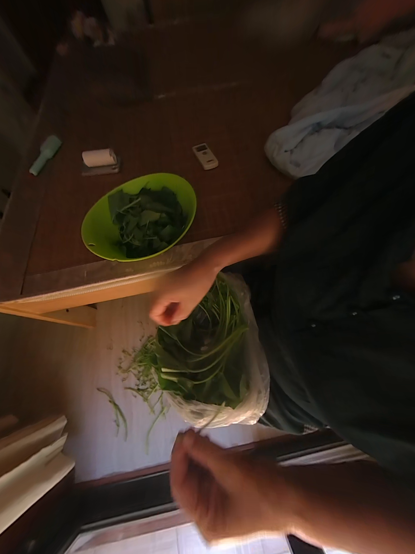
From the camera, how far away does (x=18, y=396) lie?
0.84m

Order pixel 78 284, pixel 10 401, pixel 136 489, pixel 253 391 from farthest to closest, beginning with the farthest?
pixel 10 401 → pixel 136 489 → pixel 78 284 → pixel 253 391

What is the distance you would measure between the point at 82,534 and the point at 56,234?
0.98 metres

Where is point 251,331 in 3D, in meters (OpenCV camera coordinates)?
(0.094, 0.116, 0.379)

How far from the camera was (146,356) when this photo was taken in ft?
2.71

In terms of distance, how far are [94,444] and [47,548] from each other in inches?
9.03

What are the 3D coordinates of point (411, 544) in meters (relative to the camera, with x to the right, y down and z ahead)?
(0.180, 0.235, 0.155)

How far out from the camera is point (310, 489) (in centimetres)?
17.2

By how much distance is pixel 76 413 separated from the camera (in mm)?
764

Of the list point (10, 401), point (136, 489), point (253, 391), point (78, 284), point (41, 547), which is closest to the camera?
point (253, 391)

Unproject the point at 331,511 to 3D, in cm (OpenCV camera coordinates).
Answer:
(11.5, 21.8, 16.4)

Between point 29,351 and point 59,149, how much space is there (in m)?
0.99

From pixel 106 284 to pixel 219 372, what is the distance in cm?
38.1

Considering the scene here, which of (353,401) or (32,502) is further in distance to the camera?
(32,502)

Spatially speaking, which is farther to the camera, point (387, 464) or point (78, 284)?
point (78, 284)

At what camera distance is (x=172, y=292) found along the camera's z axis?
0.869ft

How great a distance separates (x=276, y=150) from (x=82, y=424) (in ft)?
4.20

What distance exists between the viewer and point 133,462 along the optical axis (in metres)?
0.69

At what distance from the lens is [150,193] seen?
0.50 metres

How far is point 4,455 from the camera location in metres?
0.52

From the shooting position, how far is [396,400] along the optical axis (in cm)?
17.1

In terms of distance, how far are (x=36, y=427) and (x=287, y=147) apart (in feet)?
4.16

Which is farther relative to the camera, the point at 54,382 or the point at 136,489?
the point at 54,382
